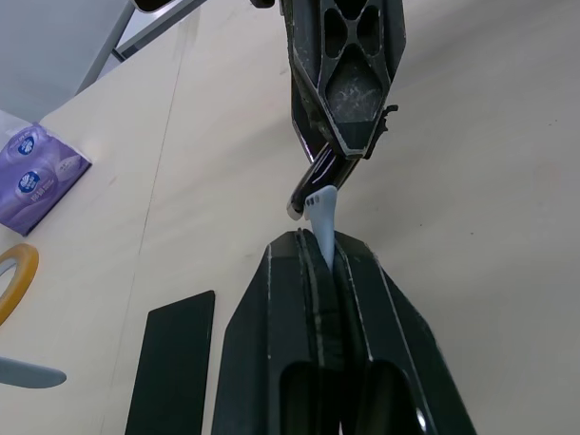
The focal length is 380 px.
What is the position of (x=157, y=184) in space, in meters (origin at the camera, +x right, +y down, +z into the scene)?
(-0.123, -0.031, 0.342)

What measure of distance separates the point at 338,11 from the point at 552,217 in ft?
0.40

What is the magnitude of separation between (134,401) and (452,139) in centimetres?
22.9

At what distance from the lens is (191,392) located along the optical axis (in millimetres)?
195

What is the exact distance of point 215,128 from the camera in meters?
0.34

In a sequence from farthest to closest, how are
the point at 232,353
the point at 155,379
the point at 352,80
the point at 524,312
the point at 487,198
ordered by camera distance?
1. the point at 155,379
2. the point at 487,198
3. the point at 524,312
4. the point at 352,80
5. the point at 232,353

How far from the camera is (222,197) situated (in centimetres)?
27.9

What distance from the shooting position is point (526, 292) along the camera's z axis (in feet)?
0.45

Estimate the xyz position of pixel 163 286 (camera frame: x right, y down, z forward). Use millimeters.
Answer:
(-88, 47, 256)

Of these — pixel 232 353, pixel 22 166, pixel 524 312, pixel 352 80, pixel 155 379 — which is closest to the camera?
pixel 232 353

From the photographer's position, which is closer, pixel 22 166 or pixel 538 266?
pixel 538 266

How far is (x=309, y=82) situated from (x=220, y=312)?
0.523 feet

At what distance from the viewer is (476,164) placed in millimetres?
179

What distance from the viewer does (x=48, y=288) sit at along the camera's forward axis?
13.47 inches

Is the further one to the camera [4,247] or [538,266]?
[4,247]

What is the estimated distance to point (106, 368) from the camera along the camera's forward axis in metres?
0.24

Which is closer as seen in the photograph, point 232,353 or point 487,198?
point 232,353

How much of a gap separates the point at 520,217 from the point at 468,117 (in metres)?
0.07

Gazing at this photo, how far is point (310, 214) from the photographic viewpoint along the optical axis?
8.6 cm

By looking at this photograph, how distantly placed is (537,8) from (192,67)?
0.37 m

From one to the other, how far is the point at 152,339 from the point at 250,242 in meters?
0.09

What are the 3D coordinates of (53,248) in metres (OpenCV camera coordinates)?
(-0.248, 0.032, 0.383)

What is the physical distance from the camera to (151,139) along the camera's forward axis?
0.41 metres
